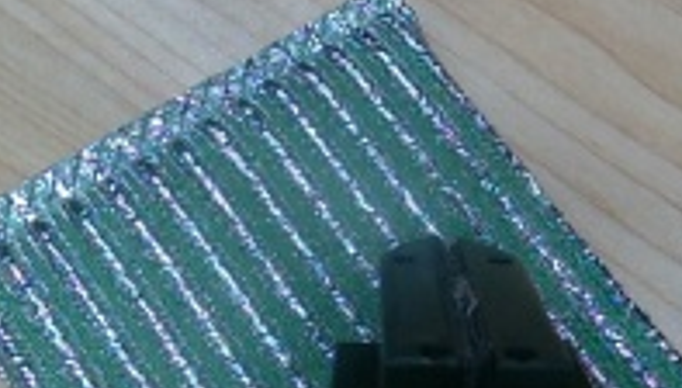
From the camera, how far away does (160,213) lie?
5.28 inches

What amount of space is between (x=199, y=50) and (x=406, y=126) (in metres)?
0.042

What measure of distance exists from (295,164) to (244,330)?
0.109 feet

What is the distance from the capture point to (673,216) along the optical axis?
0.450 feet

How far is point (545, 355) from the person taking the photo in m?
0.077

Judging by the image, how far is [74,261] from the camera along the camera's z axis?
13.0 centimetres

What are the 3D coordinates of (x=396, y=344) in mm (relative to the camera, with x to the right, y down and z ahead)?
(6, 16, 80)

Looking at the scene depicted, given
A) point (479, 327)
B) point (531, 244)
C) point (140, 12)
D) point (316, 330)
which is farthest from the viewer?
point (140, 12)

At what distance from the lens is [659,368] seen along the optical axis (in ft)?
0.395

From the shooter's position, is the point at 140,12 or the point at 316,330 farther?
the point at 140,12

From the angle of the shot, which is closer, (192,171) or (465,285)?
(465,285)

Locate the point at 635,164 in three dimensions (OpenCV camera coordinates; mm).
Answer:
(56, -5, 141)

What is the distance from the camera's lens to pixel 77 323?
12.5 cm

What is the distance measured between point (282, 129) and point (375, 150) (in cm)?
1.8

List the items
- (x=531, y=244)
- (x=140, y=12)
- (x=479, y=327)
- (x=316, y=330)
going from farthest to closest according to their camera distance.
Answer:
(x=140, y=12) → (x=531, y=244) → (x=316, y=330) → (x=479, y=327)

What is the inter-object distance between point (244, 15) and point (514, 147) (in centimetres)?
5.8

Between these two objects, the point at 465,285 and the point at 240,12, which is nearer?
the point at 465,285

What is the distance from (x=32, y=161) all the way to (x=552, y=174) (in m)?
0.094

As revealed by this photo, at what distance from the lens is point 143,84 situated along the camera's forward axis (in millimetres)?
144

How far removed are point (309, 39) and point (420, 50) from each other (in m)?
0.021

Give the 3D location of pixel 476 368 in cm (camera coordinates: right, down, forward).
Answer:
(1.5, 1.9, 7.9)

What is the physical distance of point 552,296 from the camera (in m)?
0.118

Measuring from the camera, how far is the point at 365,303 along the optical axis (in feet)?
0.366
